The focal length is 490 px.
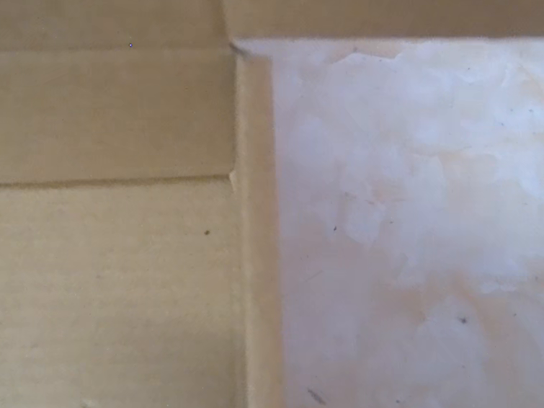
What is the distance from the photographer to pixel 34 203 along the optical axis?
0.375ft

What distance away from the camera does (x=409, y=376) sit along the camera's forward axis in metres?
0.163

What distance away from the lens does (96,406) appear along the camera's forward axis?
0.104 metres

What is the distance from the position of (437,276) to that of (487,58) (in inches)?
3.56

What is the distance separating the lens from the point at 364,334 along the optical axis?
168 millimetres

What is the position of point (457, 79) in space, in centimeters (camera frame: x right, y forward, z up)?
(7.5, 20.4, 4.6)

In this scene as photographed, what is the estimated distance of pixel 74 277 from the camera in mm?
111

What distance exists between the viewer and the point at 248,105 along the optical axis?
75mm

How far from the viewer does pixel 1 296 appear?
11.0 centimetres

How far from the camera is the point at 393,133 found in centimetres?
19.5

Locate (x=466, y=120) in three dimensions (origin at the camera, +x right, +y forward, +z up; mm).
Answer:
(77, 197, 30)

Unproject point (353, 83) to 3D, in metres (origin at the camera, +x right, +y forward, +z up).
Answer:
(0.033, 0.203, 0.045)

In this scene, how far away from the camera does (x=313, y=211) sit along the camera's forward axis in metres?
0.184
